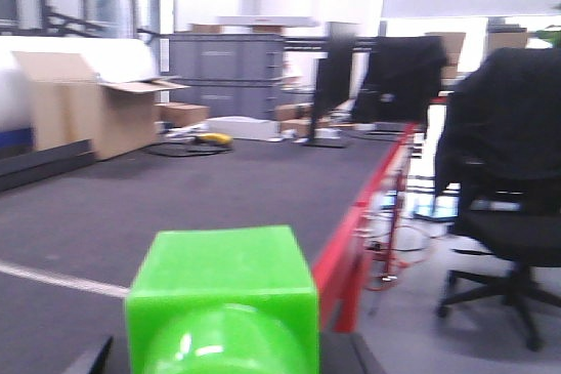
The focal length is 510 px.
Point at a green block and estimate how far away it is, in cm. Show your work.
Pixel: (224, 328)
Endpoints: (130, 358), (318, 358)
Span in pixels = 318 - 130 = 188 px
Real span ≈ 3.5 cm
Distance = focal length · real span / span in pixels = 510 · 3.5 / 188 = 9.5 cm
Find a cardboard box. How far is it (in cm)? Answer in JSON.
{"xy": [95, 114], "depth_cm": 162.2}
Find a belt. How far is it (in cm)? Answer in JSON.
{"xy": [30, 226], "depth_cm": 108.9}
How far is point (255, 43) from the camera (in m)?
2.424
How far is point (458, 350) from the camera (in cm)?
198.1
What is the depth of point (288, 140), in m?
2.130
